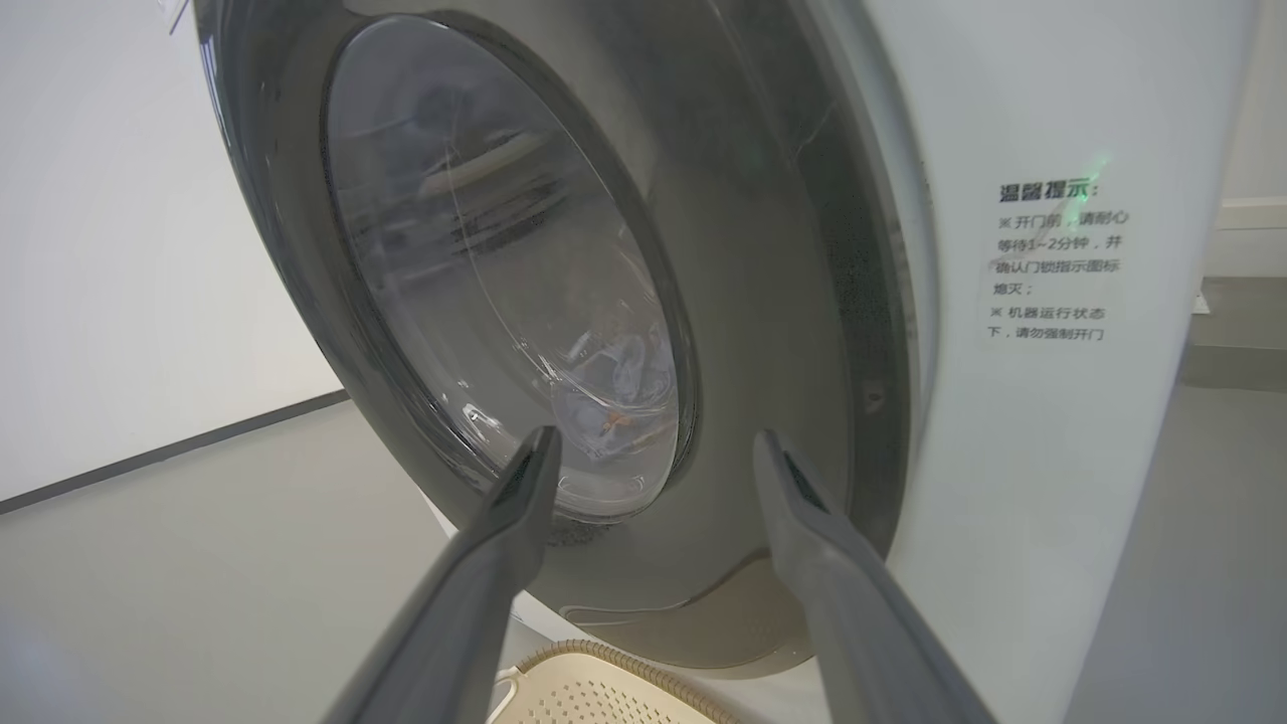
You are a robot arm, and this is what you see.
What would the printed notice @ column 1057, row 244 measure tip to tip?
0.046 m
